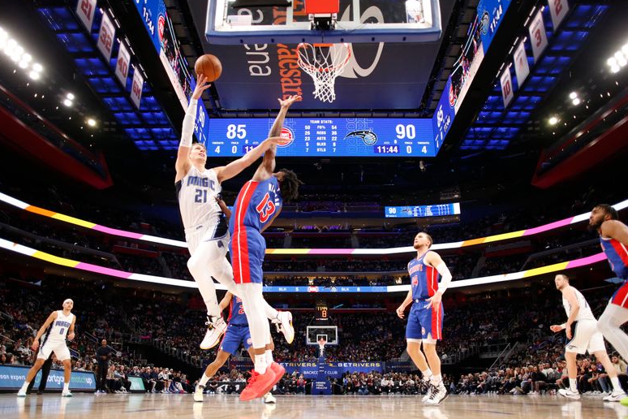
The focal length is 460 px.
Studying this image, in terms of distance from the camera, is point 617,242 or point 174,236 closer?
point 617,242

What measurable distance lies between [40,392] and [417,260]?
785 cm

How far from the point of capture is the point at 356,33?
22.8 feet

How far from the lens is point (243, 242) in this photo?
12.5 ft

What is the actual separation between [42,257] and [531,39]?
22.3m

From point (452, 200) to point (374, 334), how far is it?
10810mm

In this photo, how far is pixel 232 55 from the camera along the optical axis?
16.3 metres

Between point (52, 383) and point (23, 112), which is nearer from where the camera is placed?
point (52, 383)

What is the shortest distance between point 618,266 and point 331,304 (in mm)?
29099

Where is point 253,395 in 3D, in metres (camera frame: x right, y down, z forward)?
(-0.47, 1.44, 3.61)

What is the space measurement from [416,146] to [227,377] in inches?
498

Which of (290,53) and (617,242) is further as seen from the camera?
(290,53)

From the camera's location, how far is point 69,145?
22.0m

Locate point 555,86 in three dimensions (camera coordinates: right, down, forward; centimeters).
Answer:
(940, -479, 1792)

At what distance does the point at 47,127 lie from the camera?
20.4 metres

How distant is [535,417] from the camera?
280 cm

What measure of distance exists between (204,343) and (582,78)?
1906 cm

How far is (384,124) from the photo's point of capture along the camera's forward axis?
18636mm

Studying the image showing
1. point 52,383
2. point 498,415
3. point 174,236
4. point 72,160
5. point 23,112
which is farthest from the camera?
point 174,236

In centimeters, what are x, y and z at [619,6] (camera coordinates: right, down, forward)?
(942, -627, 1417)

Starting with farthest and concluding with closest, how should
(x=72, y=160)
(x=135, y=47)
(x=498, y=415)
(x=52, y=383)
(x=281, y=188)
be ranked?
1. (x=72, y=160)
2. (x=135, y=47)
3. (x=52, y=383)
4. (x=281, y=188)
5. (x=498, y=415)

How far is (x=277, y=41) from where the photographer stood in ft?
23.7

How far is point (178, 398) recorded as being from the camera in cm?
821
